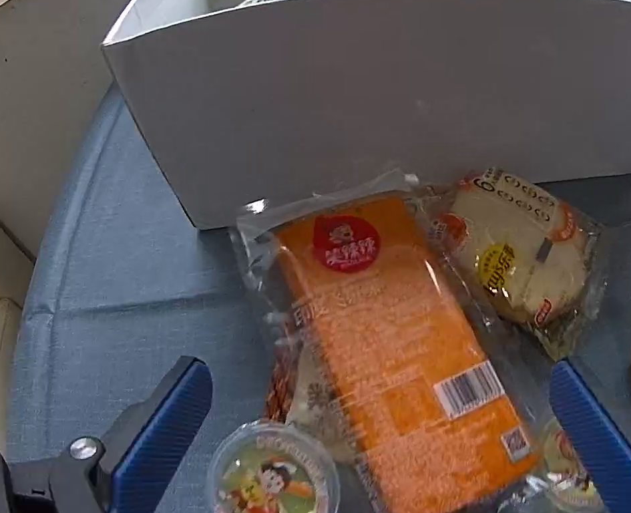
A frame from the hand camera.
Q: Where in the image can you see the white box?
A: 404,79
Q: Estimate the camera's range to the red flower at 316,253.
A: red flower not visible
Q: Locate a jelly cup and estimate the distance from the camera (cm).
A: 274,493, 12.4 cm
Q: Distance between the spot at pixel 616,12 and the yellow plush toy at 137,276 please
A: not found
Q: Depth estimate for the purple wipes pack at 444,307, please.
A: not in the image
Q: Find the depth of the bread pack.
A: 15.8 cm
